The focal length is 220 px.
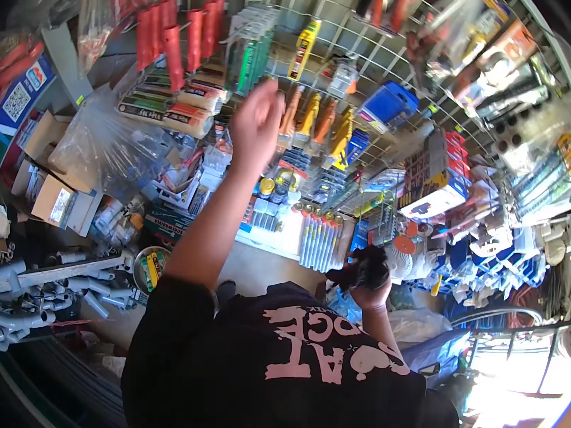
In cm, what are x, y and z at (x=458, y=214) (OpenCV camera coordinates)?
(52.8, 0.6, 52.0)

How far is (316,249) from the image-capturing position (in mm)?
1213

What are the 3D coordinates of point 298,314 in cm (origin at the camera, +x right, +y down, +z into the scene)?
(2.3, 18.1, 36.8)

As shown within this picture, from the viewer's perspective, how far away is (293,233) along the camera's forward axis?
1.191 m

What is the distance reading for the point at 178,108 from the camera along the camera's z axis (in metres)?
0.418

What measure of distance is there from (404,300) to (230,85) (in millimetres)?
1795

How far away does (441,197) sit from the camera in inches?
17.54

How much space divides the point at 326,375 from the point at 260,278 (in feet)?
4.446

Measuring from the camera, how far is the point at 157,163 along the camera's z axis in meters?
0.620

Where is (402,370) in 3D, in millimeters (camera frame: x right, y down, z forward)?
(169, 228, 225)

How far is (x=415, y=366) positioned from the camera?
1014 millimetres

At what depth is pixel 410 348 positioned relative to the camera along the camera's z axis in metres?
1.132

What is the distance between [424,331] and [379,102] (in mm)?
1464

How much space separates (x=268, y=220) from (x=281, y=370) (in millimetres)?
975

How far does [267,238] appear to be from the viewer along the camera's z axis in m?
1.211

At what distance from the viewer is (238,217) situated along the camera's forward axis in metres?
0.364

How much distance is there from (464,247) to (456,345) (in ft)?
2.763
